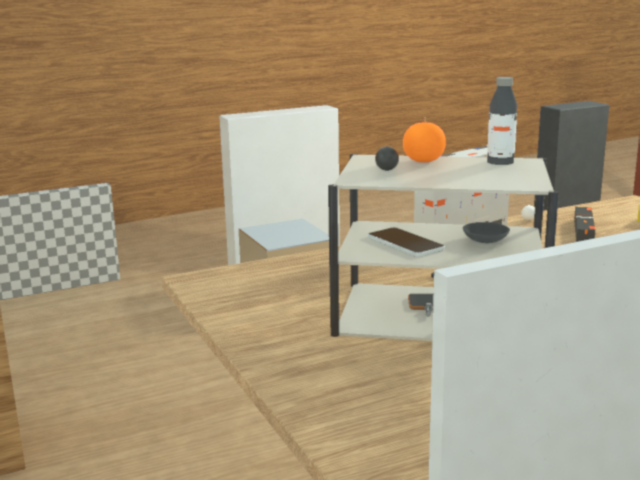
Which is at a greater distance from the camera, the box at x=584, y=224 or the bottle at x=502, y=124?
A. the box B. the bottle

A

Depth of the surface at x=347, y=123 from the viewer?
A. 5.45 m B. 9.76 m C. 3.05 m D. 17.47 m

A

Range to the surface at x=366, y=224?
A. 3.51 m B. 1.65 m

B

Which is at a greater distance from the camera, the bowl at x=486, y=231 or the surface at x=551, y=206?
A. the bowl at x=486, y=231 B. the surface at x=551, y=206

A

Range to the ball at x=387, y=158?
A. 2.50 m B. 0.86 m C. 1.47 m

C

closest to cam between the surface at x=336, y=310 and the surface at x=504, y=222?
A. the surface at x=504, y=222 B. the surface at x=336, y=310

B

